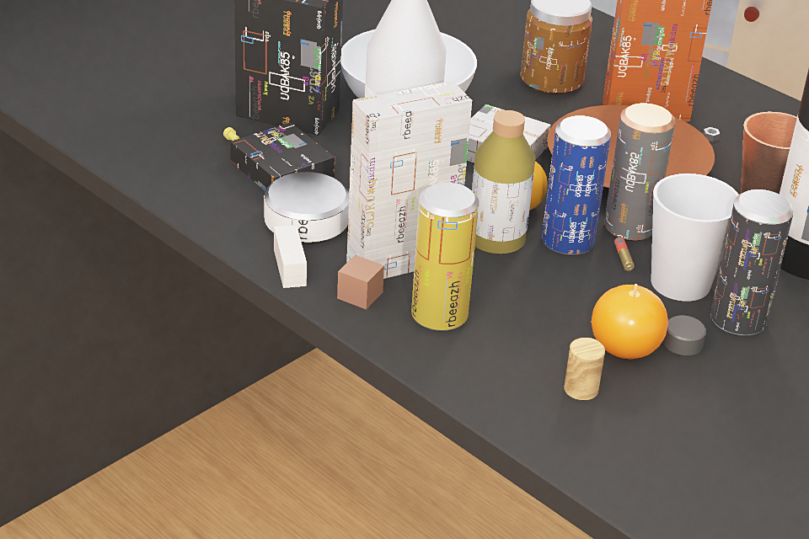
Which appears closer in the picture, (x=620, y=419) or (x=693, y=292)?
(x=620, y=419)

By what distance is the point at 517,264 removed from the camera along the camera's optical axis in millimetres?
1526

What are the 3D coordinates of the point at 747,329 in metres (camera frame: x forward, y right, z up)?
(1.442, 0.318, -0.056)

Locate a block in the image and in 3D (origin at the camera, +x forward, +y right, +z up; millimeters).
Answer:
[290,256], at (1470, -108, 12)

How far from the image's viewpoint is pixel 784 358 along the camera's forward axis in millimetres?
1428

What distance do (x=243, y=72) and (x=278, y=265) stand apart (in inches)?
11.45

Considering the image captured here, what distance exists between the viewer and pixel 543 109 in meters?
1.775

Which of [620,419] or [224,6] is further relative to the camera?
[224,6]

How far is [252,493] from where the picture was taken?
8.027 ft

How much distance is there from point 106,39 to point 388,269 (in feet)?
1.873

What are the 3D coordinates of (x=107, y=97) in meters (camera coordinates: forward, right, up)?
(1.746, -0.333, 0.193)

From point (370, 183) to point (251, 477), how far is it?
1152mm

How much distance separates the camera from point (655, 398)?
4.500ft

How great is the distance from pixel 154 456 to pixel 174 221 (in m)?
1.023

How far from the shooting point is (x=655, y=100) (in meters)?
1.753

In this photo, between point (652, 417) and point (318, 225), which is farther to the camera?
point (318, 225)

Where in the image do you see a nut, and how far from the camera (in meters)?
(711, 134), 1.734 meters

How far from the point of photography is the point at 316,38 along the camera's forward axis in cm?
163.5

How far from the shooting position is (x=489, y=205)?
4.951 feet
